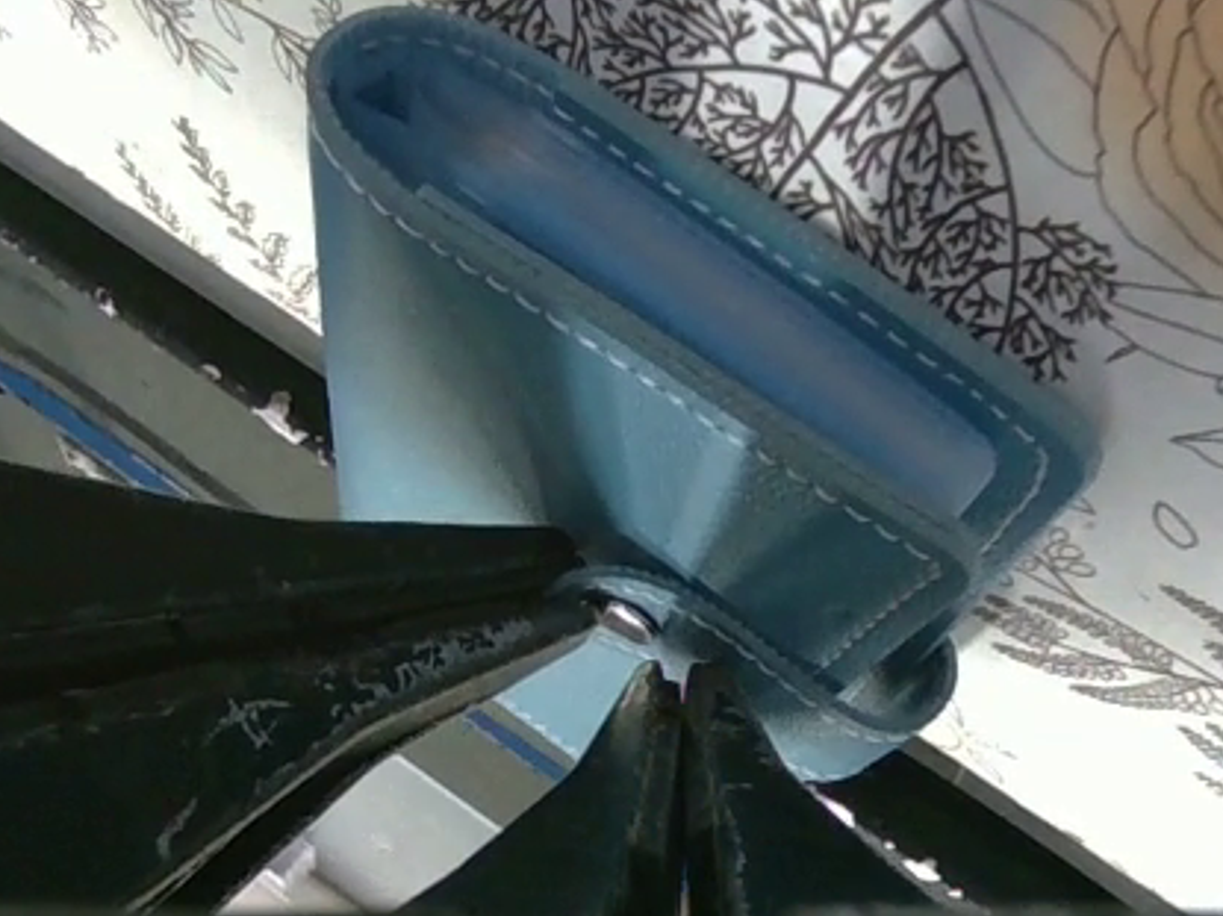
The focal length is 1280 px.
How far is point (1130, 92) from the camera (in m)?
0.09
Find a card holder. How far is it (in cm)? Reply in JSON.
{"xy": [632, 369], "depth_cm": 11.0}
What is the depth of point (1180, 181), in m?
0.09
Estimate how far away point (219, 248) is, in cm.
17.9
